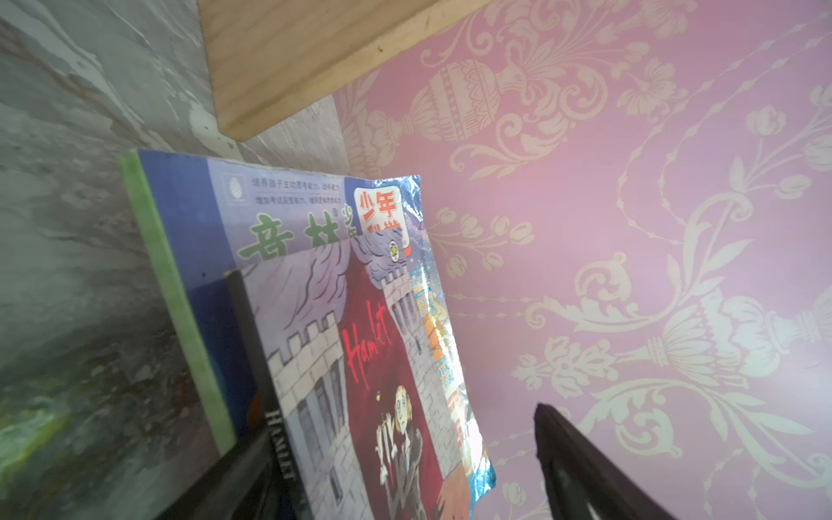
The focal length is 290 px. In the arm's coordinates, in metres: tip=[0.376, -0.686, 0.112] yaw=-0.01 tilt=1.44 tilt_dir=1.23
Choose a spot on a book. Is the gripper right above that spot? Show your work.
Book: pixel (333, 323)
Where the gripper would land: (350, 429)
Error right in the image ≈ -0.020 m
Error up in the image ≈ 0.028 m
Image right, in the arm's axes = (cos(yaw), sin(yaw)) = (cos(-0.01), sin(-0.01)) = (1.000, -0.010)
Image up, in the arm's axes = (-sin(yaw), cos(yaw)) = (0.010, 1.000)
Move = error right · image right + error up · image up = -0.020 · (1.000, -0.010) + 0.028 · (0.010, 1.000) = (-0.020, 0.028) m
New position = tip + move = (0.376, -0.686) + (-0.020, 0.028) = (0.356, -0.658) m
Length of the move = √((-0.020)² + 0.028²) = 0.034 m
Lined up (within 0.02 m)? 0.034 ≥ 0.02, so no
